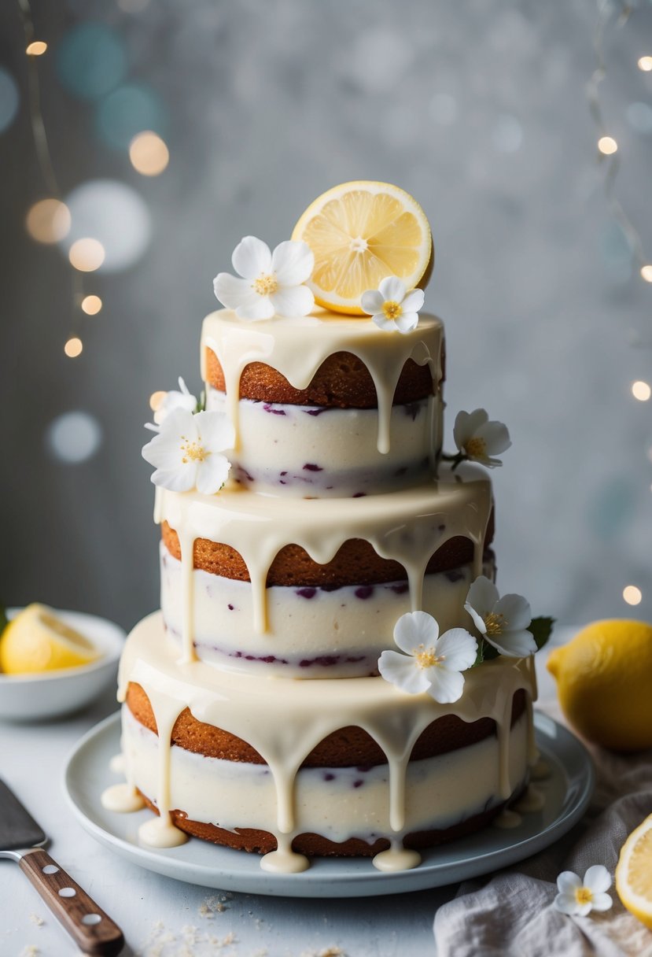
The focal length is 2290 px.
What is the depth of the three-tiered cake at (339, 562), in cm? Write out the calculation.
Edges: (377, 182), (304, 870)
Physical size ≈ 28.5 cm
Size in pixels = √((377 − 304)² + (870 − 182)²) = 692 px
Depth = focal length × physical size ÷ size in pixels = 2290 × 28.5 ÷ 692 = 94.3 cm
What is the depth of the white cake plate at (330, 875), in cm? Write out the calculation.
Edges: (69, 806), (590, 802)
Physical size ≈ 21.5 cm
Size in pixels = √((590 − 69)² + (806 − 802)²) = 521 px
Depth = focal length × physical size ÷ size in pixels = 2290 × 21.5 ÷ 521 = 94.5 cm
